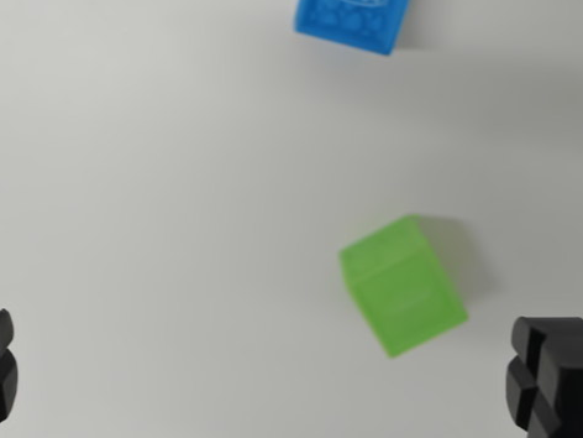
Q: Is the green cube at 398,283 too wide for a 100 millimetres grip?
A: no
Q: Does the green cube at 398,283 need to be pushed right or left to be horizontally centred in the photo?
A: left
